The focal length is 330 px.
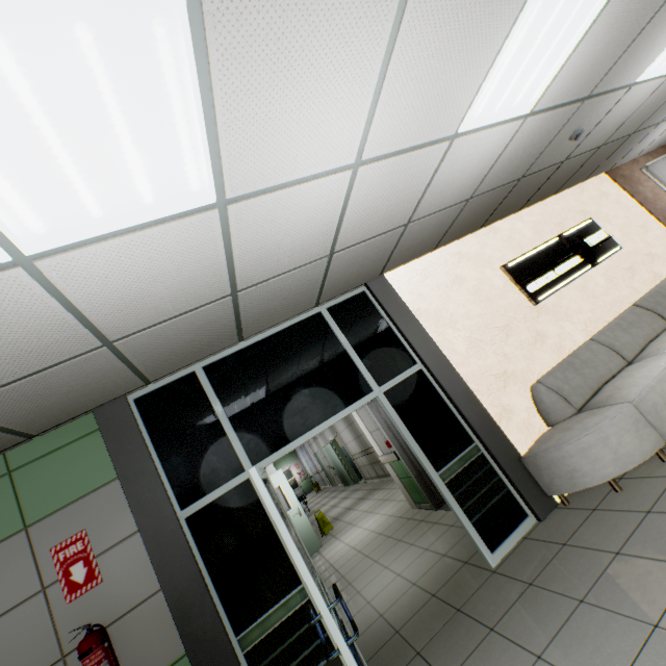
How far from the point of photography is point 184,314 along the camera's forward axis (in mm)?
2725

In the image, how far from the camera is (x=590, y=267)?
209 inches

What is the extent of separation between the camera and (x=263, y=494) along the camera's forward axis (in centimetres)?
235

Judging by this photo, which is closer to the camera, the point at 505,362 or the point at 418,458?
the point at 418,458

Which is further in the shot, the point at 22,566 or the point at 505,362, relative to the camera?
the point at 505,362

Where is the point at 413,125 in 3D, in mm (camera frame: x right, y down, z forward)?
(565, -1455, 2334)

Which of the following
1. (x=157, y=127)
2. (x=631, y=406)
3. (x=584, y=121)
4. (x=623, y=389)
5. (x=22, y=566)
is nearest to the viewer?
(x=157, y=127)

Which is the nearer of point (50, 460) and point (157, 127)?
point (157, 127)

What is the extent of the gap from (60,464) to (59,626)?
1201mm

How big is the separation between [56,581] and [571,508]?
4.68m

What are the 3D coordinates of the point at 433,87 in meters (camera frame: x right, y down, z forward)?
(0.64, -1.57, 2.14)

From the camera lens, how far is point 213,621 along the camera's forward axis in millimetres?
2691

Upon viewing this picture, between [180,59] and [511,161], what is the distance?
3.70 meters

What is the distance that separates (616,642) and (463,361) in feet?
8.74

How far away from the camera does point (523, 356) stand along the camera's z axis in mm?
4383

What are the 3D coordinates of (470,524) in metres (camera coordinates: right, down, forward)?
(1.41, 1.96, 3.41)

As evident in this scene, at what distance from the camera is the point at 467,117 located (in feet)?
8.54

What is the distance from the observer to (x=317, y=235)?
282 cm

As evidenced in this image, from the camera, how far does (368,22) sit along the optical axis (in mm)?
1561

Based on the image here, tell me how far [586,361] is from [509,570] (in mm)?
2691

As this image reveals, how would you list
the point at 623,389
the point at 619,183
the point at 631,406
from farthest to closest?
the point at 619,183 → the point at 623,389 → the point at 631,406

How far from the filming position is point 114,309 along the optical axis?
87.0 inches

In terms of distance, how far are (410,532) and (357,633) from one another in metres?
3.74
